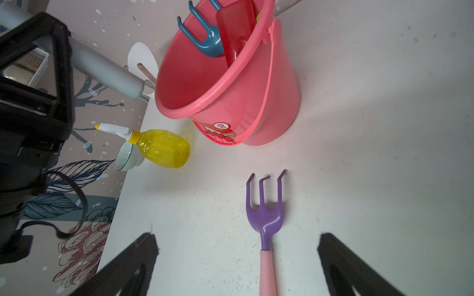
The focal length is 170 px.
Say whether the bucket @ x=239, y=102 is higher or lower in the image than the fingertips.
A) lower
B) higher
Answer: B
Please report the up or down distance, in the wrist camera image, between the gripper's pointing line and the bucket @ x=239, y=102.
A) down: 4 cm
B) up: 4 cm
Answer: B
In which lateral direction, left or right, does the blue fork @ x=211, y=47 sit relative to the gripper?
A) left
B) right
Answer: A
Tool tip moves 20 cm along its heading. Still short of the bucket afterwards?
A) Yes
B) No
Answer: B
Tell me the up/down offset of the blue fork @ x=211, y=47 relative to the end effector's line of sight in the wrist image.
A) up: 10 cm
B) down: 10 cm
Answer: A
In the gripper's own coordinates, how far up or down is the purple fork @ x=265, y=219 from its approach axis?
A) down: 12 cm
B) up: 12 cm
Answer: A
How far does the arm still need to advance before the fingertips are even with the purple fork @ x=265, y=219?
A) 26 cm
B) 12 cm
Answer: B
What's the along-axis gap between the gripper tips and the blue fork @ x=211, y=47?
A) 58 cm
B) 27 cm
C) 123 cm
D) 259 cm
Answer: B
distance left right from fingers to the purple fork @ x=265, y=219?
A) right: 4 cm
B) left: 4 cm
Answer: A
